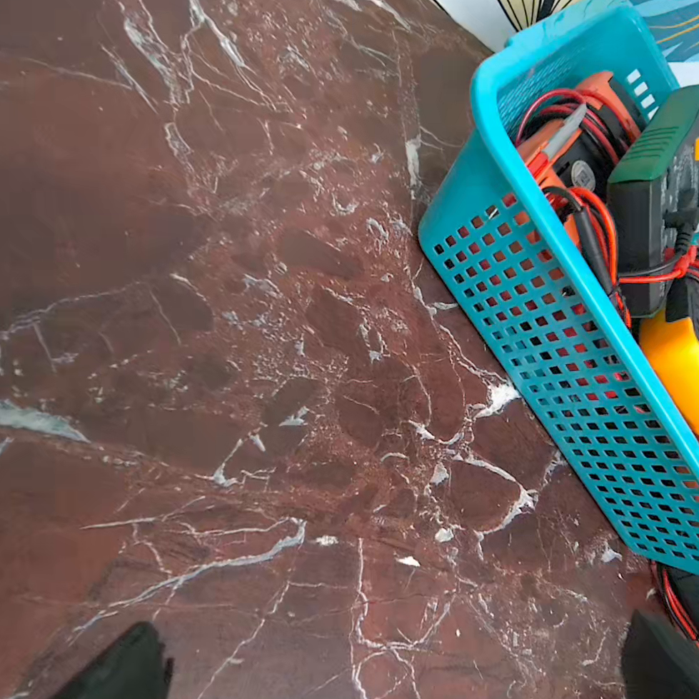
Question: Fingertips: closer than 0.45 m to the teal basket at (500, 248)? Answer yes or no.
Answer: yes

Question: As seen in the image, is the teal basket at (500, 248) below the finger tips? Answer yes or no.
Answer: no

